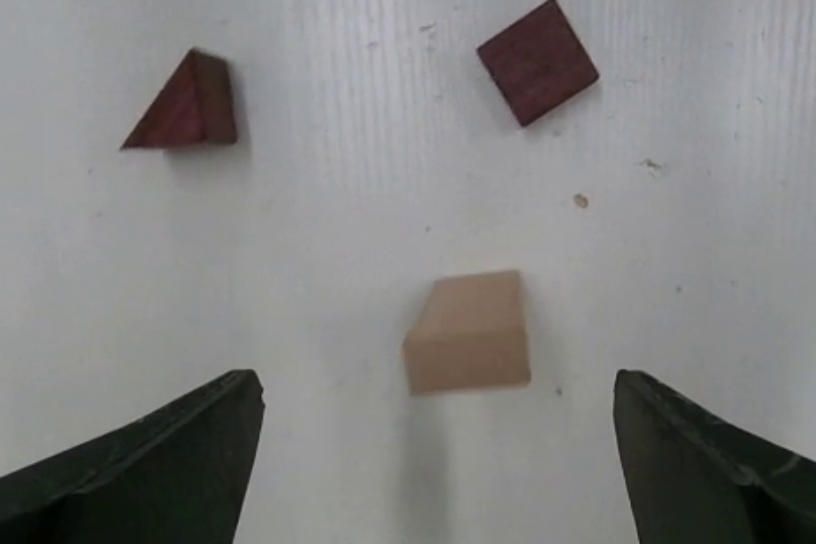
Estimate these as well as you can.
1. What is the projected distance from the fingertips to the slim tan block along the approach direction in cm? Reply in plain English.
The forward distance from the fingertips along the gripper's pointing direction to the slim tan block is 1.6 cm.
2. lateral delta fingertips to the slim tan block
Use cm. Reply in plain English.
The lateral offset of the slim tan block from the gripper fingertips is 0.8 cm right.
